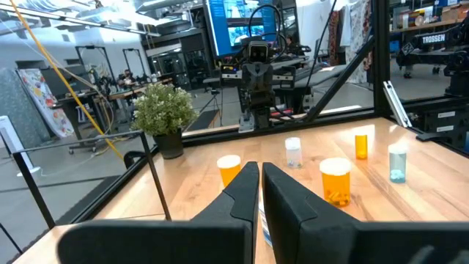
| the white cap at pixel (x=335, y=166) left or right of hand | right |
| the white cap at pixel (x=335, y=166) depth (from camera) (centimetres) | 36.1 |
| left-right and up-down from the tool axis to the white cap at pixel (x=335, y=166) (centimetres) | right: 14.1 and down: 11.3 |
